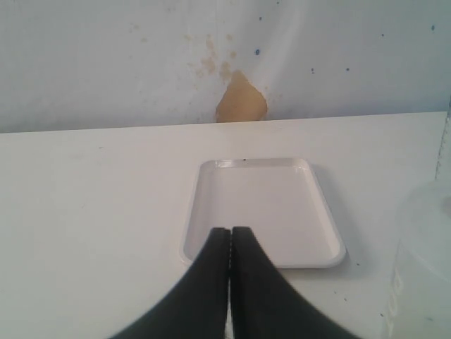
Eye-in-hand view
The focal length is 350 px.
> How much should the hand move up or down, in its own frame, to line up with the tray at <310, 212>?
down by 6.0 inches
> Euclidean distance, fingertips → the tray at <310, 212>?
13.5 inches
